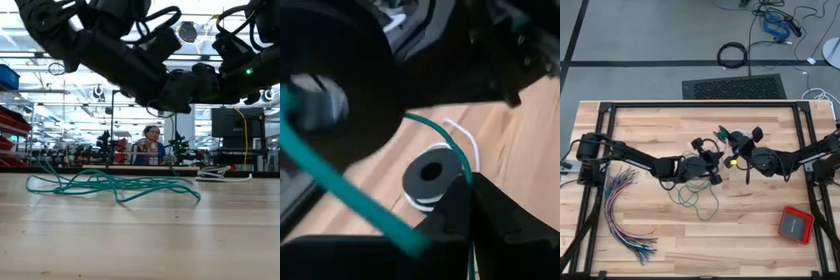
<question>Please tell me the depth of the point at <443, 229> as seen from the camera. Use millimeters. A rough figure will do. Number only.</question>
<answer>59</answer>
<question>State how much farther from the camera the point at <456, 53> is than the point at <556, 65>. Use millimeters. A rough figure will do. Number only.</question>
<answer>24</answer>
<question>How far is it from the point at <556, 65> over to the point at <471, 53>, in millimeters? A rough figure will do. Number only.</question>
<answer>37</answer>
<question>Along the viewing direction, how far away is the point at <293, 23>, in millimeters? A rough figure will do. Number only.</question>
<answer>73</answer>
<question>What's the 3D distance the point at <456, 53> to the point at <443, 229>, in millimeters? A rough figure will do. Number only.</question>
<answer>76</answer>
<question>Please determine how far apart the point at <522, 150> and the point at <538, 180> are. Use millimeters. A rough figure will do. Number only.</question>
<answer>47</answer>
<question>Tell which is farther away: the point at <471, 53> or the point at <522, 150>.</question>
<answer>point at <522, 150></answer>
